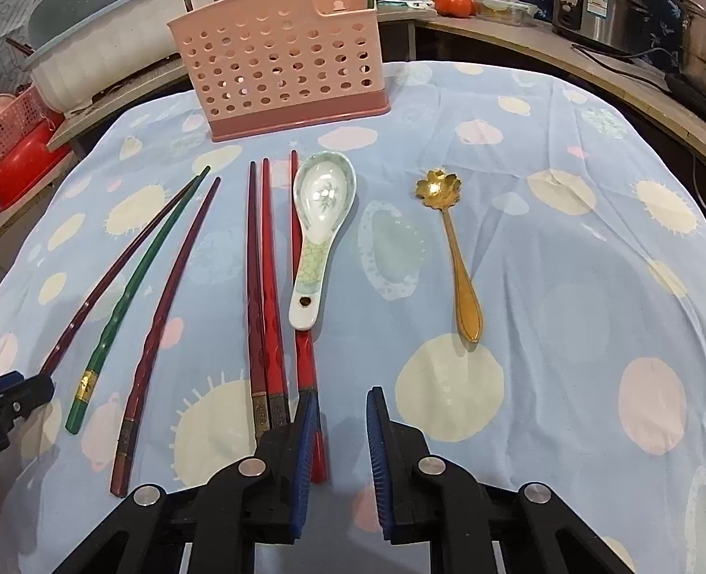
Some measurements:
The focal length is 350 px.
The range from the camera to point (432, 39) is 69.1 cm.
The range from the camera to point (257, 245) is 20.2 cm.
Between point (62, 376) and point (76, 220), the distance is 20.0 cm.
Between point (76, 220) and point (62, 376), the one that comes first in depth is point (62, 376).
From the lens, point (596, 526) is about 8.6 cm away.
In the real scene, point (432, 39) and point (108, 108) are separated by 72.9 cm, point to point.
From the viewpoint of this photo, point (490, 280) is 16.5 cm away.
